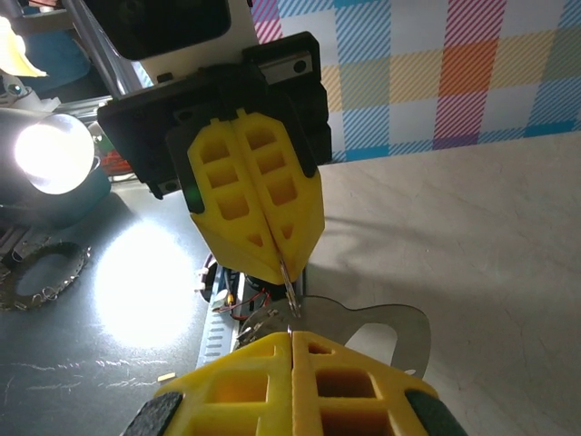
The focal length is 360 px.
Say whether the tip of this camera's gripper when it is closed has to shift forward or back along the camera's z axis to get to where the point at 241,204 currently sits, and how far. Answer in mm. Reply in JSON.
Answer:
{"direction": "forward", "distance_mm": 39}

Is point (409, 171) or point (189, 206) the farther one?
point (409, 171)

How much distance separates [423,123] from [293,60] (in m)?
0.596

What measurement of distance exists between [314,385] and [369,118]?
0.673 m

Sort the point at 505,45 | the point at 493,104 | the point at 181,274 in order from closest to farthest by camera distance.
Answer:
the point at 181,274 < the point at 505,45 < the point at 493,104

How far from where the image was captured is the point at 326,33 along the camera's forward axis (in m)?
0.581

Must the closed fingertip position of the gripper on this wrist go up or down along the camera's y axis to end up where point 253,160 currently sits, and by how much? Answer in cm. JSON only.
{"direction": "up", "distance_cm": 5.7}

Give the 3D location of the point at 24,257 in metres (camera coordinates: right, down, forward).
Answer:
(-0.465, 0.068, 0.626)

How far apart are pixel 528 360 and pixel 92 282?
0.587m

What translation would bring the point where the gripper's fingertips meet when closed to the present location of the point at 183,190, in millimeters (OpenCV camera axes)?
(-39, -46, 38)

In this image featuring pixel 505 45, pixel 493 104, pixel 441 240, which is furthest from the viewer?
pixel 493 104

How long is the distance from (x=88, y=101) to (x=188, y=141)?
1.220 metres

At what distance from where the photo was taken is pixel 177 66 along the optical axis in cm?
16.0

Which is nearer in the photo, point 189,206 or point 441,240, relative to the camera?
point 189,206

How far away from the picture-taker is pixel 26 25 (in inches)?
27.51

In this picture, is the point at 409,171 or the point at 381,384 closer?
the point at 381,384

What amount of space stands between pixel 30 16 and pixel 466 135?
0.881 metres

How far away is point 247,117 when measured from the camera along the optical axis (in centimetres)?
14.0

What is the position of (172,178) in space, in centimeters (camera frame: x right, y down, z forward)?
(-5.8, -2.1, 18.0)

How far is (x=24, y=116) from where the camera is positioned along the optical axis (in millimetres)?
520

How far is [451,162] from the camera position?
62.5cm

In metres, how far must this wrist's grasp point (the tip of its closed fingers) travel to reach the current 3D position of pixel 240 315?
0.378

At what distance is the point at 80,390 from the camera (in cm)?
42.3

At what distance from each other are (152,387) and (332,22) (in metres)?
0.584

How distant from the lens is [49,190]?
0.554 metres

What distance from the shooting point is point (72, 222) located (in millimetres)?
669

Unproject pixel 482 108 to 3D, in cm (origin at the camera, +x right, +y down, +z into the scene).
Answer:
(36.8, -20.8, 66.4)
